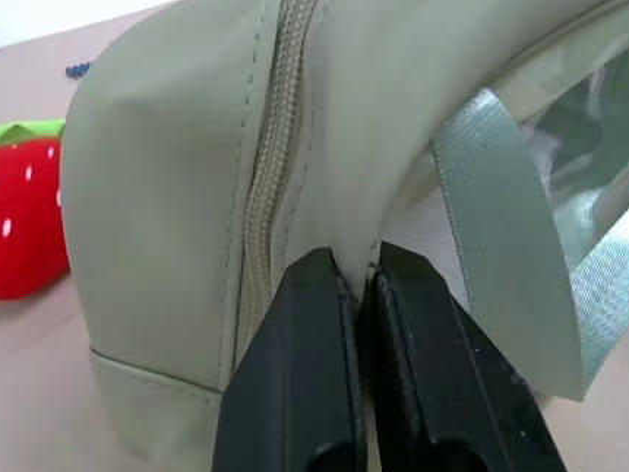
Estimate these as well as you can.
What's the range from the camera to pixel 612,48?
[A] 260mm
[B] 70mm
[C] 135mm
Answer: C
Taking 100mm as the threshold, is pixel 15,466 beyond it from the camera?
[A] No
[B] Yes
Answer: B
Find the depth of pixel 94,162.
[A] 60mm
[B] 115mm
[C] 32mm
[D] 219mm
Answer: B
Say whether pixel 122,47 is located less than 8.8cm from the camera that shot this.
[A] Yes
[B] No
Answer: B
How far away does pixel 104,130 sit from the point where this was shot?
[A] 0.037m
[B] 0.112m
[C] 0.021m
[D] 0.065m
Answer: B
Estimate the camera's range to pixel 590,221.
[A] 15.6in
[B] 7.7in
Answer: B
